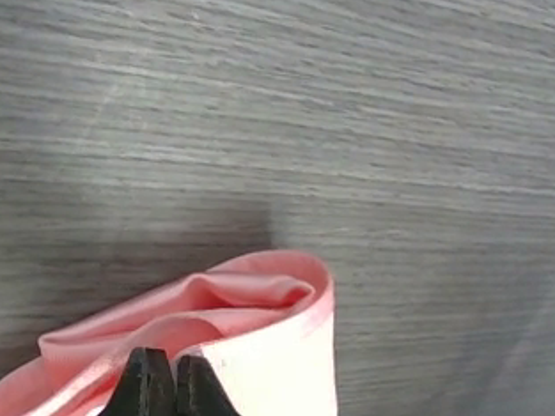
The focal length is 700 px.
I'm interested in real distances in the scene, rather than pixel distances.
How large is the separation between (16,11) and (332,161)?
86 mm

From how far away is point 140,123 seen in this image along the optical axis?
147mm

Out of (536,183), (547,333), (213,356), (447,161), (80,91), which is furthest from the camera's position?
(547,333)

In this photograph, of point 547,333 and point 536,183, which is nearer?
point 536,183

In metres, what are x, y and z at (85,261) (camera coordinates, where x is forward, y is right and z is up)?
(0.154, -0.043, -0.012)

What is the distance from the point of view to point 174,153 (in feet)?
0.508

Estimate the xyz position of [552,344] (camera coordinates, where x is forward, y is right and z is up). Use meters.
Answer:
(0.283, 0.107, -0.054)

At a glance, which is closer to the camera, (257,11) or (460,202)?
(257,11)

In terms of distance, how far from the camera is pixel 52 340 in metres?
0.155

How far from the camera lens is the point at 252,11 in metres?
0.150

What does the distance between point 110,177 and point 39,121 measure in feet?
0.068

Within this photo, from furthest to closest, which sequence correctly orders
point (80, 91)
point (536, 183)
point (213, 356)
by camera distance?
point (536, 183)
point (213, 356)
point (80, 91)

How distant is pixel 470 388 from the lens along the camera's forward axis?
0.877ft

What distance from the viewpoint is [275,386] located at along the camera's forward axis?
171mm

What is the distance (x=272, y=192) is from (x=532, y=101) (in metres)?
0.085

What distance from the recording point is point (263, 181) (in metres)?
0.171

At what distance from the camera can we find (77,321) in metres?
0.160

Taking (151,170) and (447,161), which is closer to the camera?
(151,170)

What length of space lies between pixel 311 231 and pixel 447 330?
0.081 metres

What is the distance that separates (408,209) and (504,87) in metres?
0.041

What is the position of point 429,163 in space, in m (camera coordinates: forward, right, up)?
(0.199, 0.041, 0.012)

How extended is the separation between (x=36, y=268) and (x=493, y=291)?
0.159 m

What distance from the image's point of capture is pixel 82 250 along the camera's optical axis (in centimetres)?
15.3
